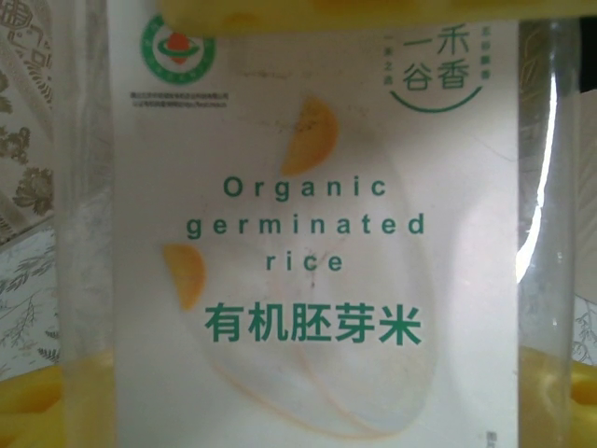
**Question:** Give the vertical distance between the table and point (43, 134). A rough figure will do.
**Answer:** Relative to the table, the height of point (43, 134) is 0.09 m.

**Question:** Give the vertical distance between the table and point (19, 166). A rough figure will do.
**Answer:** Measured up from the table, point (19, 166) is at 0.06 m.

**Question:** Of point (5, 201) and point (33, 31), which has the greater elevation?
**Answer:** The one that's higher is point (33, 31).

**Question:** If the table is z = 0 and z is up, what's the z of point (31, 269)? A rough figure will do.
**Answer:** Relative to the table, the height of point (31, 269) is 0.00 m.

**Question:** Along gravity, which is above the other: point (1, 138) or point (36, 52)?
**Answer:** The one that's higher is point (36, 52).

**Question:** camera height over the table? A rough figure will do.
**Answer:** The lens's height over the table is 0.34 m.

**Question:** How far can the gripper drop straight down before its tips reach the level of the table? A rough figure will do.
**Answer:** The tool tip's height over the table is 0.25 m.

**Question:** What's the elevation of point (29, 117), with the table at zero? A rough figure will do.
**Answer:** Measured up from the table, point (29, 117) is at 0.11 m.

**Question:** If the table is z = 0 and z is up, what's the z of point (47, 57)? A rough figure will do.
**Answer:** Point (47, 57) is 0.16 m above the table.

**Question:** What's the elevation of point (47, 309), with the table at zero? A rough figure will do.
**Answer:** Measured up from the table, point (47, 309) is at 0.00 m.

